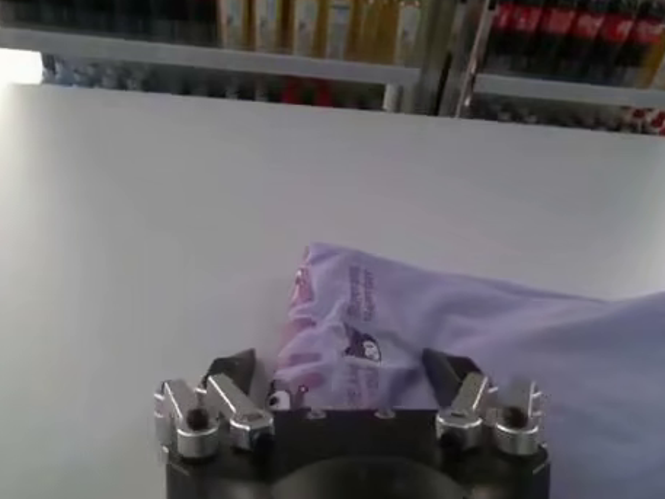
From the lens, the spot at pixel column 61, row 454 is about seven inches away.
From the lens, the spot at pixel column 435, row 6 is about thirty-eight inches away.
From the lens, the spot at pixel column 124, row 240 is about twelve inches away.
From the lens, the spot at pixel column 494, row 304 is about eleven inches away.
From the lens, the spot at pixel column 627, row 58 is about forty-four inches away.
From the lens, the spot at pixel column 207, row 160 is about sixteen inches away.
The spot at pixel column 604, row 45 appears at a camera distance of forty-three inches.
